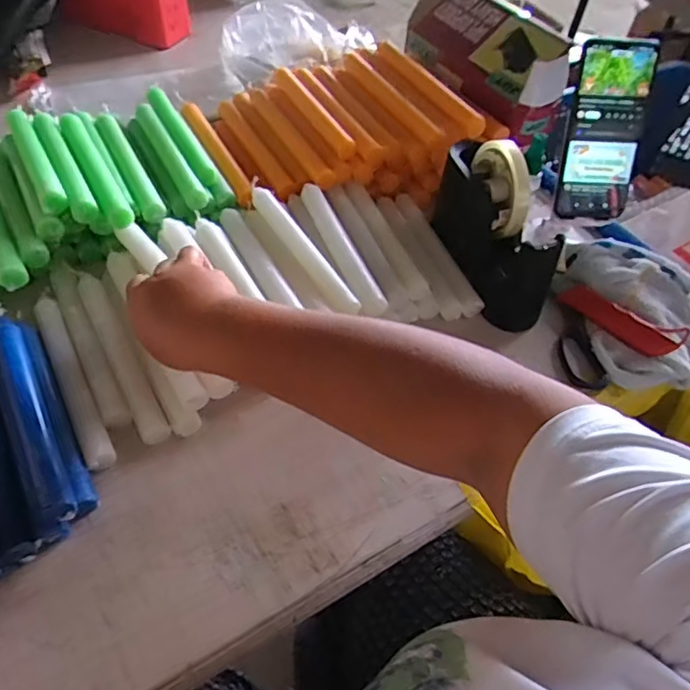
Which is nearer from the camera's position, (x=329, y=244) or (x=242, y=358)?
(x=242, y=358)

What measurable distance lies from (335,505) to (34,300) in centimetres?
35.2

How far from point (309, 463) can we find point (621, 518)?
0.875 ft

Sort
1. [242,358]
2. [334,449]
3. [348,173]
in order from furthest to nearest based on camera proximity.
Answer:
[348,173]
[334,449]
[242,358]

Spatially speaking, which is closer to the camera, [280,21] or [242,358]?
[242,358]

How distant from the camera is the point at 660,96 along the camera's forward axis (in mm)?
1074

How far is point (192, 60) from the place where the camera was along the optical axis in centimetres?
90.3

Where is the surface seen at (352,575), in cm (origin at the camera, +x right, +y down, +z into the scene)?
(0.6, 17.3, 42.1)

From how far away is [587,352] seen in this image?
1.803 feet

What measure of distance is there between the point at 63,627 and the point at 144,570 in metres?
0.06

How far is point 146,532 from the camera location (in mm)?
421

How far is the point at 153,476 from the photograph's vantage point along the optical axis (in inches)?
17.77

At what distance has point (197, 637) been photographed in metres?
0.38

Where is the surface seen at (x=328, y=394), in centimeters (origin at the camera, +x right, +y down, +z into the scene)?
(-1.0, 3.1, 35.7)

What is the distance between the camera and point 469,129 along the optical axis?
25.72 inches

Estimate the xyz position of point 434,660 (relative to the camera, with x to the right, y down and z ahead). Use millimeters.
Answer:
(45, 160, 281)

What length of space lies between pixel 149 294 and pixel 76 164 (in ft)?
0.85

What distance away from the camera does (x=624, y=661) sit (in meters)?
0.22

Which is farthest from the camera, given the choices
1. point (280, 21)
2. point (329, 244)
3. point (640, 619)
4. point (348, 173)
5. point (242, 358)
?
point (280, 21)

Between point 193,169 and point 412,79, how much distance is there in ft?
0.95

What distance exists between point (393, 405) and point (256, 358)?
9.4cm

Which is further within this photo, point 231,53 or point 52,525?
point 231,53

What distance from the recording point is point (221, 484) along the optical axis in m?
0.45
